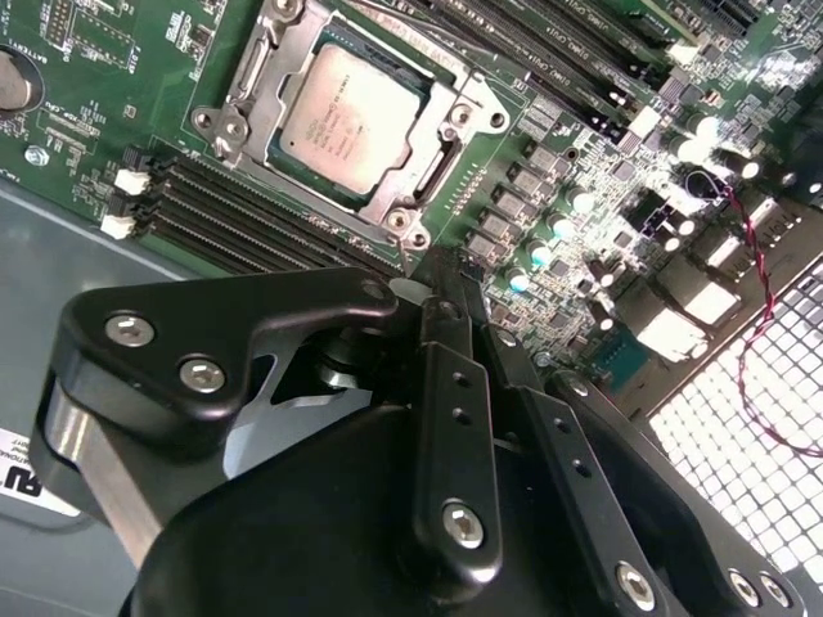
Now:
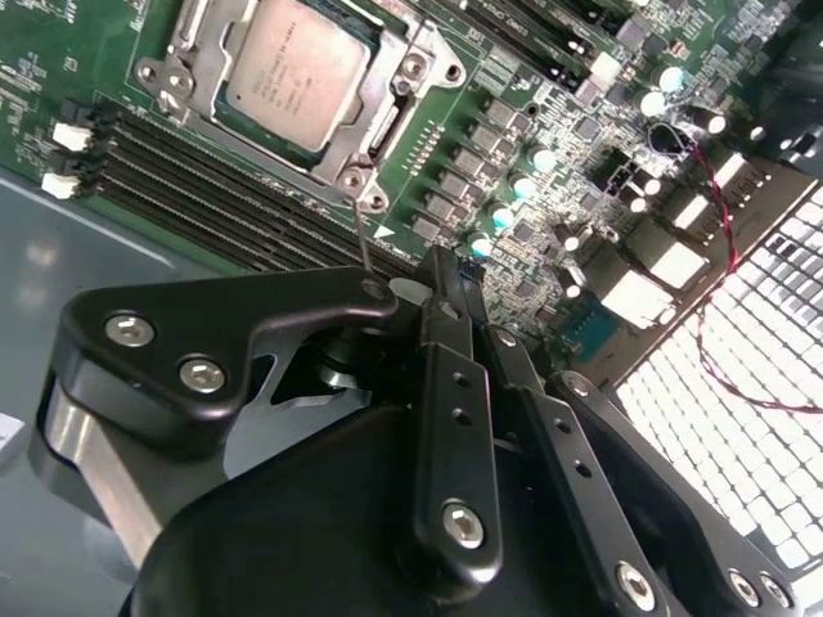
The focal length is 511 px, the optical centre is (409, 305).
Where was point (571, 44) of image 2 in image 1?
[612, 95]
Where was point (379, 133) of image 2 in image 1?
[425, 176]
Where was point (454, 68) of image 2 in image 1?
[498, 116]
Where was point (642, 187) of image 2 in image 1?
[676, 226]
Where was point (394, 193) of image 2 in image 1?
[436, 231]
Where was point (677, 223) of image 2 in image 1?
[709, 261]
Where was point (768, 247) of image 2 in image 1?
[800, 289]
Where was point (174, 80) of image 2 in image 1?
[230, 127]
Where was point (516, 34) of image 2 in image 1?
[559, 84]
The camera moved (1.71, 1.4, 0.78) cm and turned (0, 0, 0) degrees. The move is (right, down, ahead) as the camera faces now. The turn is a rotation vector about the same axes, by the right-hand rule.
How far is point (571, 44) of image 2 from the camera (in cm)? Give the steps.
In image 1: (612, 95)
Lens distortion: small
Corrected for the turn = (612, 95) rotated by (0, 0, 0) degrees = (612, 95)
Disparity in y = 95 - 44 = 51 px
Pixels from centre = 95 - 305 = -210 px
Depth = (focal length * move down - pixels from centre * move ahead) / disparity = (511 * 1.4 - (-210) * 0.78) / 51 = (715.4 - (-163.8)) / 51 = 879.2 / 51 = 17.2 cm
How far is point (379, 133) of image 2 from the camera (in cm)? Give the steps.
In image 1: (425, 176)
Lens distortion: small
Corrected for the turn = (425, 176) rotated by (0, 0, 0) degrees = (425, 176)
Disparity in x = 425 - 379 = 46 px
Pixels from centre = 425 - 409 = 16 px
Depth = (focal length * move right - pixels from centre * move ahead) / disparity = (511 * 1.71 - 16 * 0.78) / 46 = (873.81 - 12.48) / 46 = 861.33 / 46 = 18.7 cm
